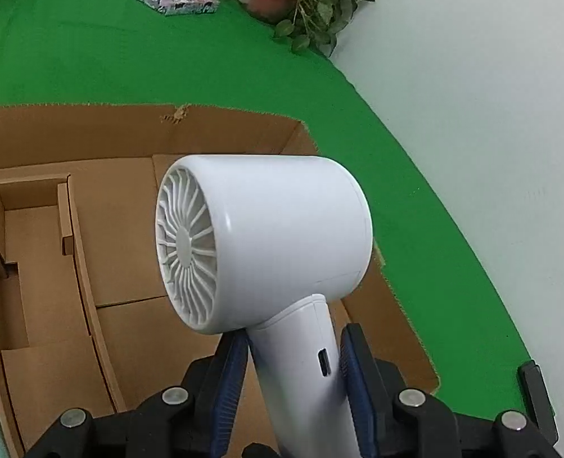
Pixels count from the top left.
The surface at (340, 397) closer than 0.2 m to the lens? yes
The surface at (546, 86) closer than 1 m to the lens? yes
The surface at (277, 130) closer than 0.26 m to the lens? no
